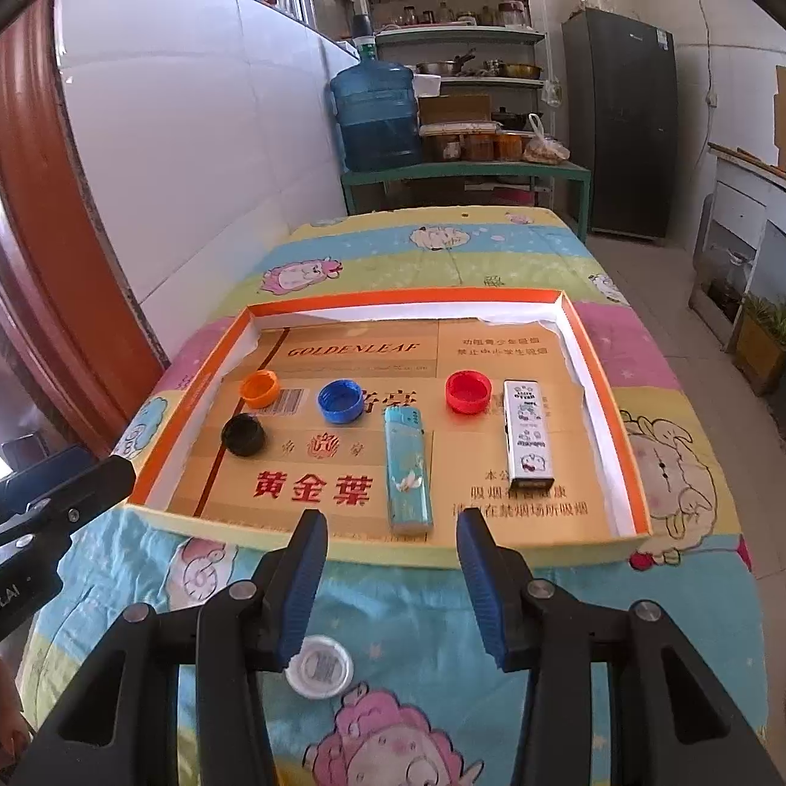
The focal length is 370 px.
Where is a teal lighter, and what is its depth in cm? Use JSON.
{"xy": [409, 469], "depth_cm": 20.7}
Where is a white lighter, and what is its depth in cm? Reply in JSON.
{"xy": [527, 434], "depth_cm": 21.2}
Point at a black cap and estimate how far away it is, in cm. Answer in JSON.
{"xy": [243, 434], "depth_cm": 24.1}
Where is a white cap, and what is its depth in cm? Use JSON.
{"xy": [318, 667], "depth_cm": 14.6}
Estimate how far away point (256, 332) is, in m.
0.350
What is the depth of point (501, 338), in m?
0.298
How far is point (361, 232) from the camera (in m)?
0.544
